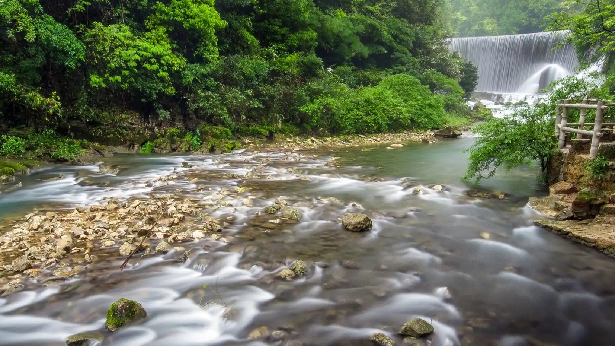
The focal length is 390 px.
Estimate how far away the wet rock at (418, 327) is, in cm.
354.1
